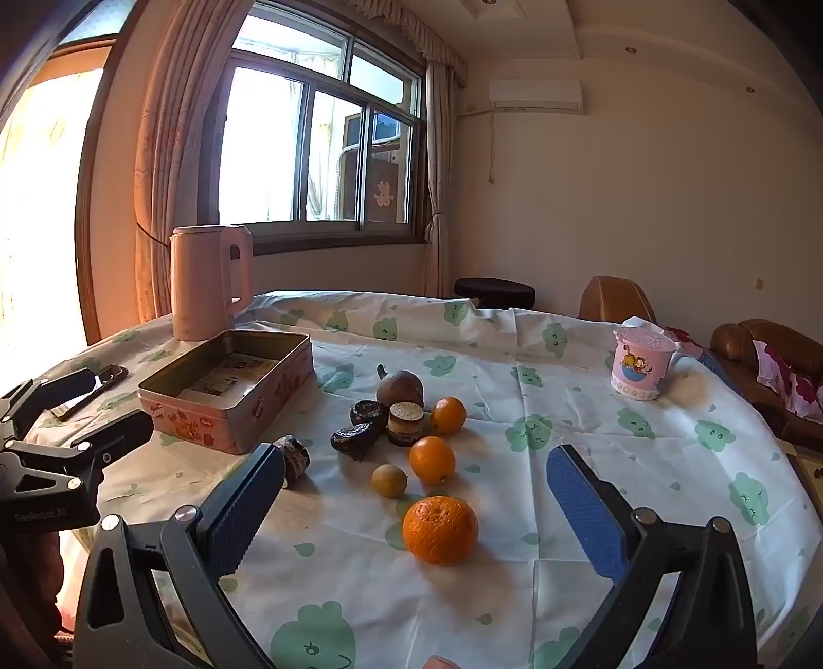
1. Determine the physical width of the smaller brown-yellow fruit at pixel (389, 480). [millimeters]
26 mm.
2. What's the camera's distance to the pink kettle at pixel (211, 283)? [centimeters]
48.6 cm.
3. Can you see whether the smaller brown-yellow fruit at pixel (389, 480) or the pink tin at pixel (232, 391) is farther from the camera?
The pink tin.
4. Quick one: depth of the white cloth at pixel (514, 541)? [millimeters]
179 mm.
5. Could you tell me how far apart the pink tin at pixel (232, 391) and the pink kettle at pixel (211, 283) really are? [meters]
0.274 m.
